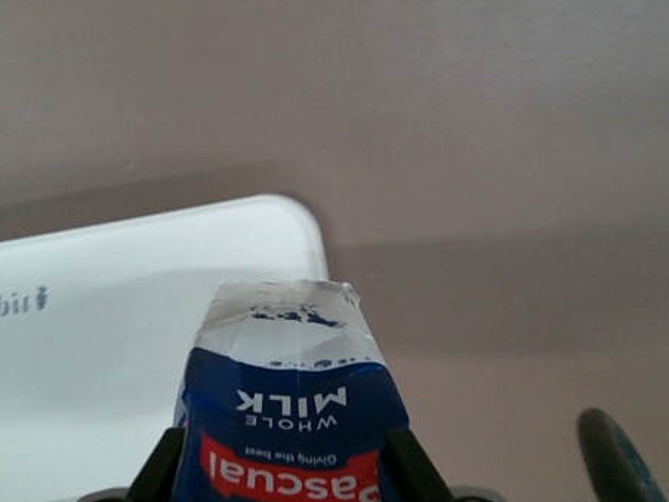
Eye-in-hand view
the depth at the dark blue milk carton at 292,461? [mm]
124
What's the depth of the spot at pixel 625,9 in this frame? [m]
0.353
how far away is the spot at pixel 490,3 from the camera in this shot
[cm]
34.9
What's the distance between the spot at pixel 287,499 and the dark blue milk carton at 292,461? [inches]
0.4
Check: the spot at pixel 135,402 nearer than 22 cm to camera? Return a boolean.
False
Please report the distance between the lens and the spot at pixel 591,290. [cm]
40.2
